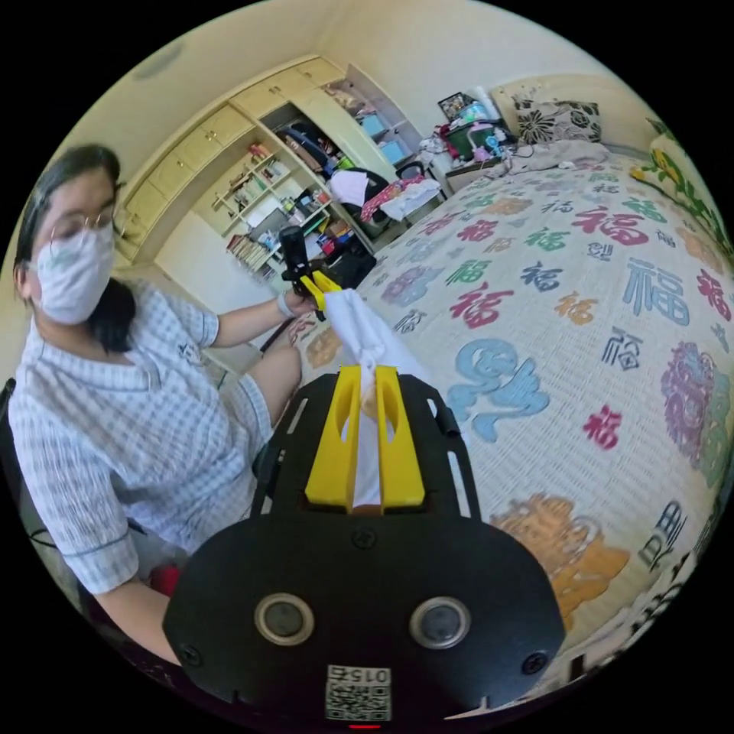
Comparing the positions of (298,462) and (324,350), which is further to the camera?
(324,350)

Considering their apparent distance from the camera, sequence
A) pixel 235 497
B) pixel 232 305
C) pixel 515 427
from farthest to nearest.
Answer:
1. pixel 232 305
2. pixel 235 497
3. pixel 515 427

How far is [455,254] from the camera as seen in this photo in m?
0.441

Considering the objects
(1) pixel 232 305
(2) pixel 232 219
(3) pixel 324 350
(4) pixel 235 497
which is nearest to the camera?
(4) pixel 235 497

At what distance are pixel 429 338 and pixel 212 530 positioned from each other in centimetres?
48.6

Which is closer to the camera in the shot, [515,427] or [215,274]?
[515,427]

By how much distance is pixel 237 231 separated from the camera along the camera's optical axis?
1768 millimetres

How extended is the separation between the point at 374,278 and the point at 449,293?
35.0 centimetres

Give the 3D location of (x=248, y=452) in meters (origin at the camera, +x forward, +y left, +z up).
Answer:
(0.418, 0.267, -0.177)

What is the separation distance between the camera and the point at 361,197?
1220mm

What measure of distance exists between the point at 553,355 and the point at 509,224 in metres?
0.412

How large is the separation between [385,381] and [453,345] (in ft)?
0.745

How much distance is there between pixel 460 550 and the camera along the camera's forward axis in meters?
0.040

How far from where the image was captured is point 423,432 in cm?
7.9

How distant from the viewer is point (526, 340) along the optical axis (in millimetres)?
224

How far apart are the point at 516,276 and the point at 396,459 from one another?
0.373 m

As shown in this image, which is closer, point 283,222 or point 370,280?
point 370,280

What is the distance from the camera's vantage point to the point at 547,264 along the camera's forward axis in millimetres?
254

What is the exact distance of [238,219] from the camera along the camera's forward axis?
168.7 cm

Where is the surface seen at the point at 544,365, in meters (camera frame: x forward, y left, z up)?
(0.194, -0.200, 0.009)

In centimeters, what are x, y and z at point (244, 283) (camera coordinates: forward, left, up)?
(205.8, 139.1, 100.6)

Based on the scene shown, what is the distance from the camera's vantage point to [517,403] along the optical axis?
196mm

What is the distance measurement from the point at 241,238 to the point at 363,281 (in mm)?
1706
